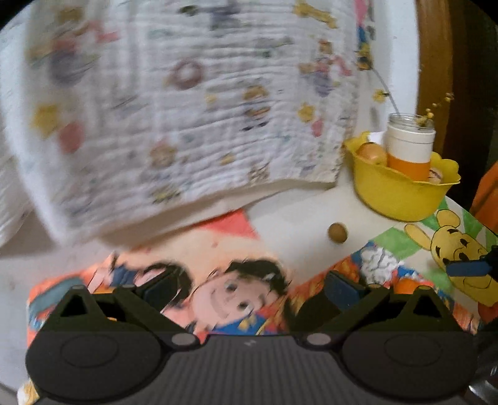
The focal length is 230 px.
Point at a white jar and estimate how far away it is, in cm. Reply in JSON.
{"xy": [408, 141], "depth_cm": 27.1}
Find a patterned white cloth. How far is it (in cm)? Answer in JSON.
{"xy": [144, 108], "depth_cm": 19.4}
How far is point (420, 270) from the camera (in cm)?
24.6
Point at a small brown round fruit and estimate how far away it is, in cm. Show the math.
Pixel: (338, 232)
Endpoints: (337, 222), (337, 243)
Size in the image = 243 − 222 = 21 px
Actual size ≈ 2.8 cm
Depth = focal length × actual size / size in the image = 230 × 2.8 / 21 = 30.7 cm
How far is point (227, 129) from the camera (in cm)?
25.5
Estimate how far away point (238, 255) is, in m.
0.30
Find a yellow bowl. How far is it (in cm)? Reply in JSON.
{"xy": [401, 198], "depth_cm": 29.2}
